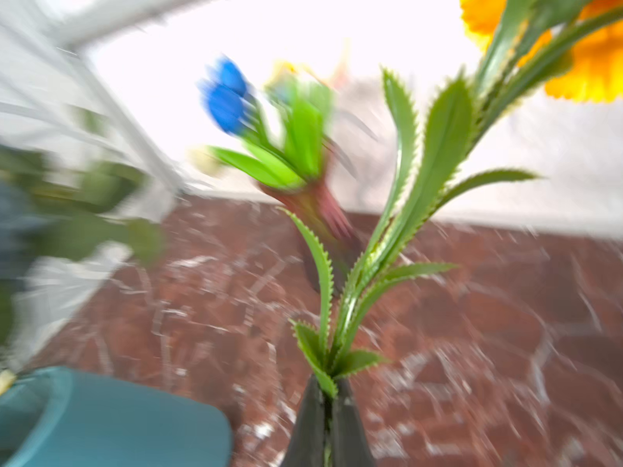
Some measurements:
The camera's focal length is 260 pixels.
[request] Estimate the camera's range to the point at <401, 371>.
[reply] It's about 32.6 cm away.
[request] Which is further into the scene, the point at <230, 237> or the point at <374, 452>?
[reply] The point at <230, 237>, it's more distant.
[request] The point at <36, 325> closer than the point at <480, 336>?
[reply] no
